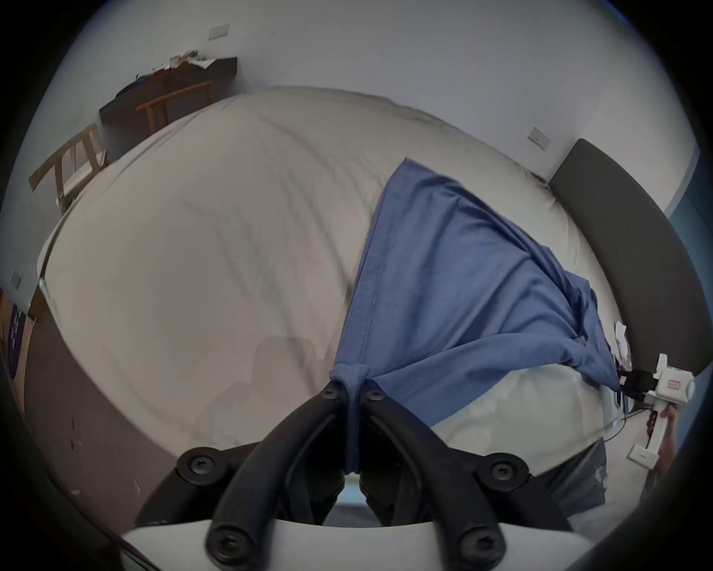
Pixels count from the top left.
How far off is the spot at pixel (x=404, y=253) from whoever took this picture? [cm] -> 23.3 centimetres
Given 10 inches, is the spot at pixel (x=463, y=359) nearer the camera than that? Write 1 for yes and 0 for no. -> 1
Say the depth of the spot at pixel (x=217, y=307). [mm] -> 166 millimetres
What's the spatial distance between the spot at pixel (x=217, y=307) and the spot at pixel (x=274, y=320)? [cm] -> 5.7 centimetres
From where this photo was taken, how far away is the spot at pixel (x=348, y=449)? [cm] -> 7.8 centimetres
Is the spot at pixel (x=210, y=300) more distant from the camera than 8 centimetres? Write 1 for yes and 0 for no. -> 1
